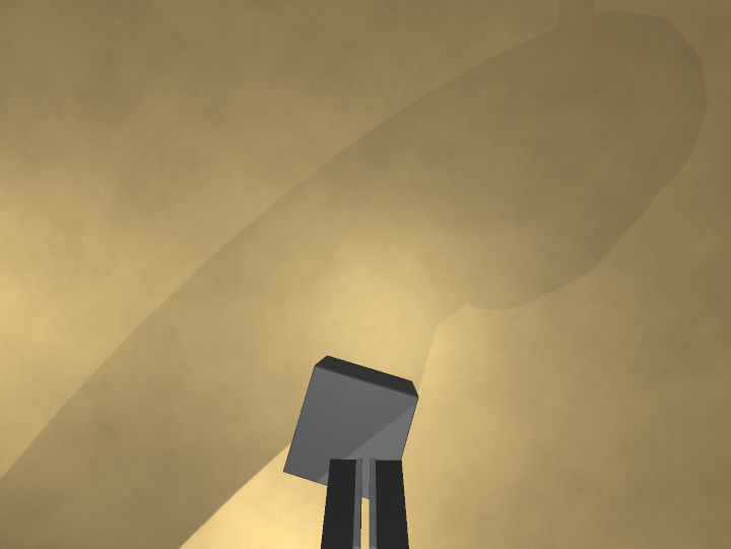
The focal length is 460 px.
Looking at this photo, is the cube @ column 350, row 420 farther from the camera than point column 128, row 286? (yes/no)
Answer:
no
Find the distance between point column 552, row 435 and the camera.
Answer:
26.0cm
Is point column 67, row 298 at less than 10cm from the camera? (yes/no)
Answer:
no
In this picture, how far from the camera is point column 348, row 95?
Answer:
27.9cm
